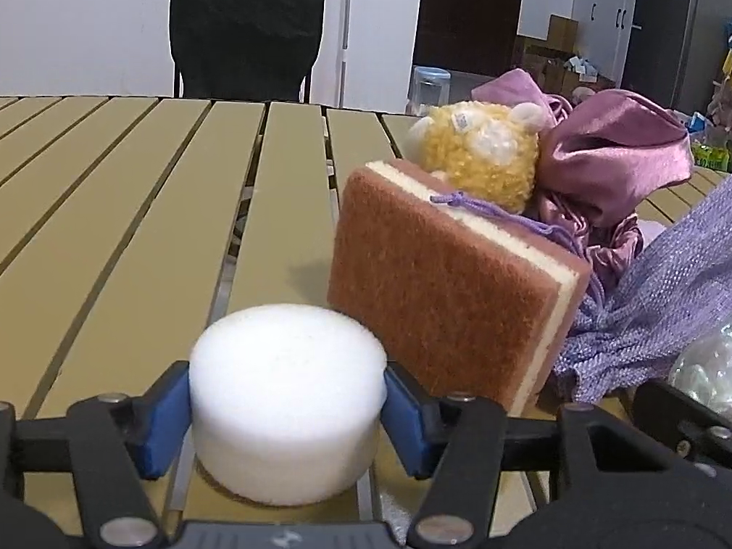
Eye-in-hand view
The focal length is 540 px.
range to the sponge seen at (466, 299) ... 17.5 cm.
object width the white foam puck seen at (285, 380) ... 4.9 cm.
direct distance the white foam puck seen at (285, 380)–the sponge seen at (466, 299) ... 7.6 cm.
